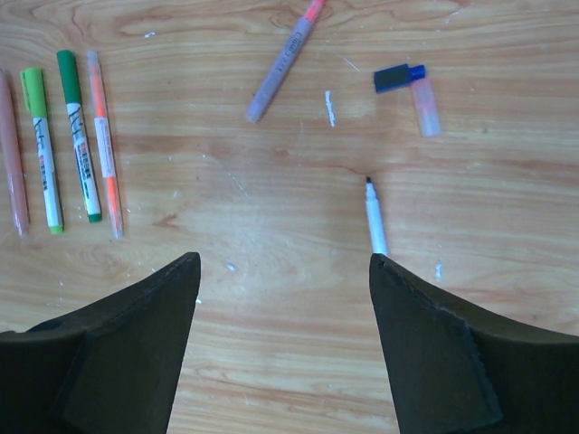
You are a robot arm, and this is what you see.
pixel (281, 311) distance to camera = 28.1cm
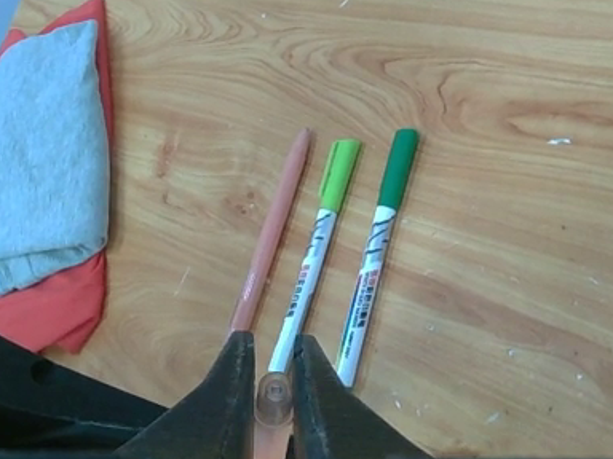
pixel (586, 282) distance to camera = 26.3cm
